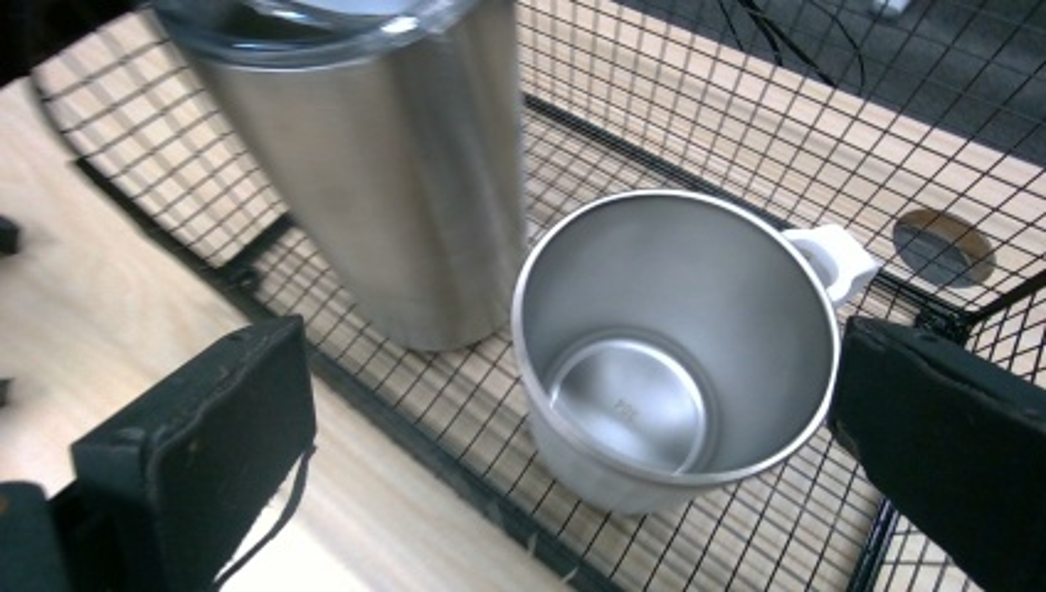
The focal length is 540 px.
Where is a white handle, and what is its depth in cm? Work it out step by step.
Pixel: (844, 265)
Edge pixels: (815, 229), (859, 289)
Size in pixels = sqrt((859 - 815)^2 + (289 - 229)^2) = 74 px
Physical size: about 2.2 cm
Depth = focal length * physical size / size in pixels = 540 * 2.2 / 74 = 16.1 cm
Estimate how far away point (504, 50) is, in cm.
13.3
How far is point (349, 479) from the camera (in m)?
0.234
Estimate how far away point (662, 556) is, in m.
0.213
